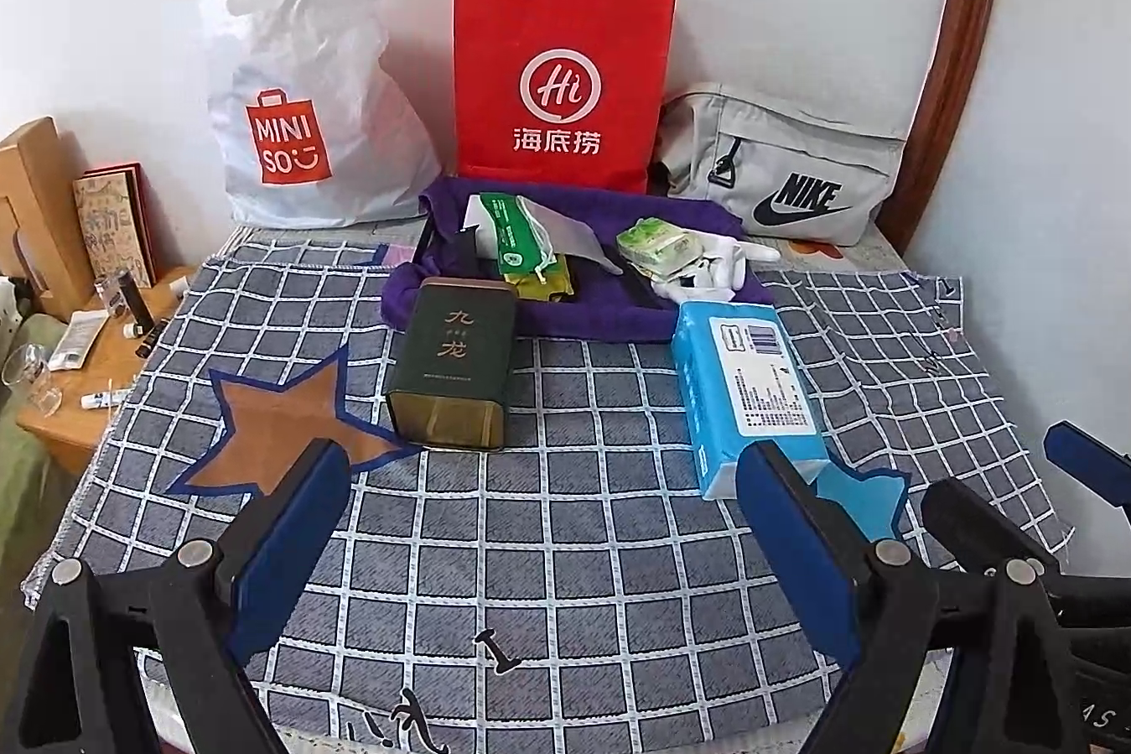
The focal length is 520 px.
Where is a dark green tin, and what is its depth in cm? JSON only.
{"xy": [456, 362], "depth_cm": 34.6}
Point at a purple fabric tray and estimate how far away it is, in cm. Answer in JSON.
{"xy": [594, 312], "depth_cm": 43.8}
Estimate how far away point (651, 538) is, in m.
0.320
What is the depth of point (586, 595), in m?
0.287
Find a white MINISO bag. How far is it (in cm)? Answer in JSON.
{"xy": [299, 107], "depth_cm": 42.5}
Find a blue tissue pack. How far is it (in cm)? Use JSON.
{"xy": [744, 392], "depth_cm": 35.1}
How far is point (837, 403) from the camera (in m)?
0.415
